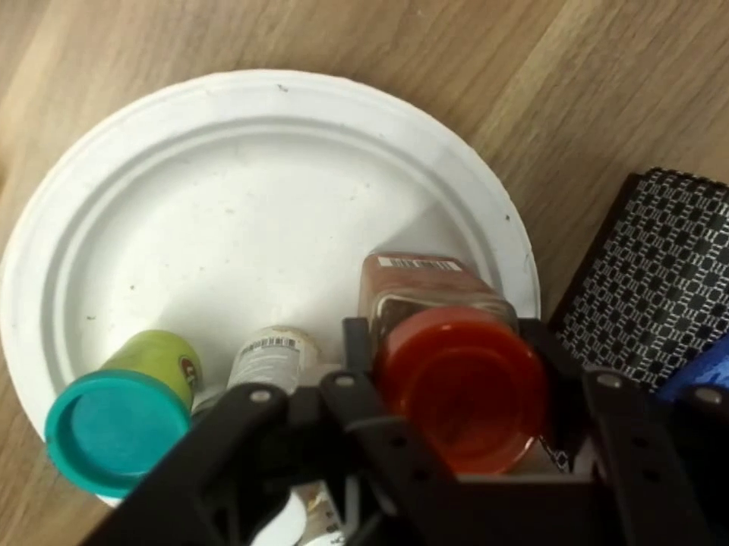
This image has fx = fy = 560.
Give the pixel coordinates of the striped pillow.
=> Can't see any striped pillow
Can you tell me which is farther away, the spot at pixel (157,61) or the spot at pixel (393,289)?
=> The spot at pixel (157,61)
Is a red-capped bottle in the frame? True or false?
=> True
